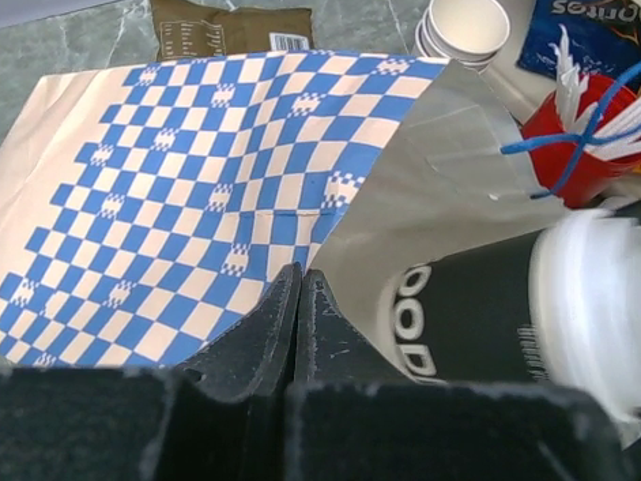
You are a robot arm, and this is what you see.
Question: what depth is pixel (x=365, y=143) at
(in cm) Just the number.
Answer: 17.0

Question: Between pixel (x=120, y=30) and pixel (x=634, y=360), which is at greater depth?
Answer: pixel (x=120, y=30)

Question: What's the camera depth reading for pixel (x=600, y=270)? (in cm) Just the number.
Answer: 19.7

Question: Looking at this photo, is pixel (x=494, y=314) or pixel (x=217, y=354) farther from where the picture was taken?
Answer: pixel (x=494, y=314)

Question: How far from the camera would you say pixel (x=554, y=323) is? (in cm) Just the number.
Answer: 19.8

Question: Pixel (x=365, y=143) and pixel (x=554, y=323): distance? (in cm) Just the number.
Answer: 10.0

